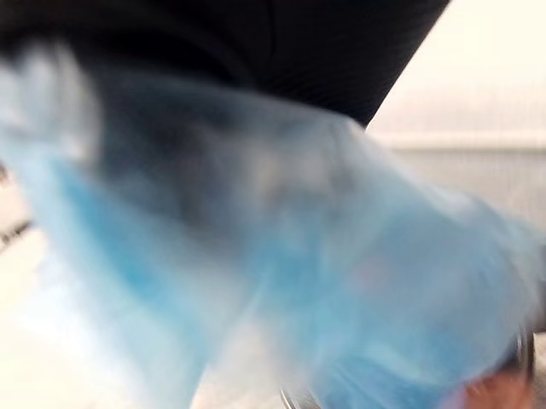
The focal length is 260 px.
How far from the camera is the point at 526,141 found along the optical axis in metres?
0.210

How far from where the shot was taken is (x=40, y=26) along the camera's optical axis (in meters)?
0.128

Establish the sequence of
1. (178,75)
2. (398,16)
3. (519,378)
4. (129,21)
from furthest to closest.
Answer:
(519,378) > (178,75) > (129,21) > (398,16)

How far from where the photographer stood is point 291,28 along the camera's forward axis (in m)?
0.049

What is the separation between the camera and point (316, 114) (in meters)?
0.073

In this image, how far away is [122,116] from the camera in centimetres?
11.3

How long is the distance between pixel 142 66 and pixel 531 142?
0.293 m

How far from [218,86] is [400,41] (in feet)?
0.182

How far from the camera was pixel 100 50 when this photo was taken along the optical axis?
0.136 meters

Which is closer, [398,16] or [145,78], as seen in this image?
[398,16]

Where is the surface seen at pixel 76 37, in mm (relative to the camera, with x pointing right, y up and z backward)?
(-95, 89, -128)

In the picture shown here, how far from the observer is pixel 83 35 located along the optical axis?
0.416ft

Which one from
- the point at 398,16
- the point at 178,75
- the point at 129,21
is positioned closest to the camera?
the point at 398,16

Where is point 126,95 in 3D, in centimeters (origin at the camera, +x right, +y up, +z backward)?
(-5.3, 4.6, -9.9)

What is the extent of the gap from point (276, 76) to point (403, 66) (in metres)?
0.037

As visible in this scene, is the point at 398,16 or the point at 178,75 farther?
the point at 178,75

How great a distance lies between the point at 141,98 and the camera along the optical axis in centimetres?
12.7

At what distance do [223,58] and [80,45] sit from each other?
0.123 m

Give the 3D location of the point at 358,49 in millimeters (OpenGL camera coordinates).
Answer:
(19, 33, -51)

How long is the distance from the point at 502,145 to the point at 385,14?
25.4 cm

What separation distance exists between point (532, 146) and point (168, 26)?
27.9cm

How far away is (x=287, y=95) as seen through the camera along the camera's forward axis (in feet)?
0.217

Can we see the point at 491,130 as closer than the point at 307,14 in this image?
No
